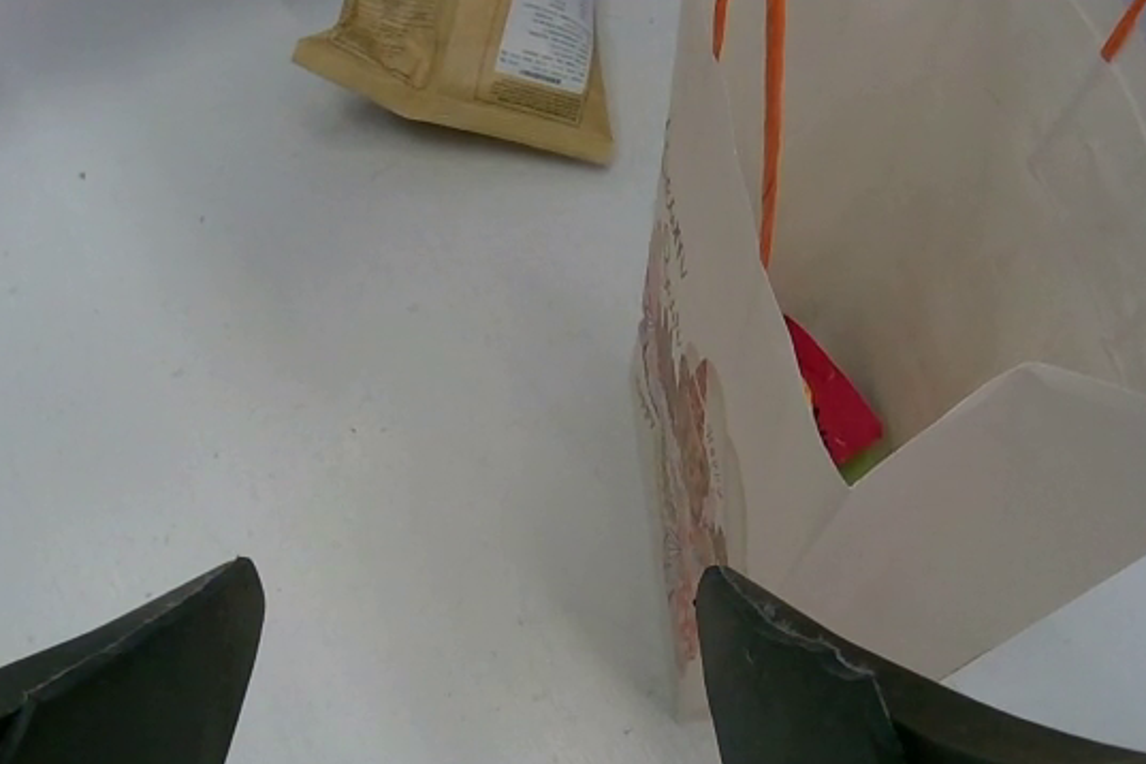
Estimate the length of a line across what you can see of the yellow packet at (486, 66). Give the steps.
Physical size ≈ 18.9 cm
Edge pixels: (304, 66), (598, 66)
Apparent size = 598 - 304 = 294 px
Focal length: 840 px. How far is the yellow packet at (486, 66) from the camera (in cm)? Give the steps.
Distance from the camera = focal length * physical size / apparent size = 840 * 18.9 / 294 = 54.0 cm
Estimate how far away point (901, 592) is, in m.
0.244
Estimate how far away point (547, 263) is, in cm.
54.4
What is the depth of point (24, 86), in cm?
64.0
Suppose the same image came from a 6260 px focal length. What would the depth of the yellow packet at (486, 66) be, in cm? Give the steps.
Distance from the camera = focal length * physical size / apparent size = 6260 * 18.9 / 294 = 402.4 cm
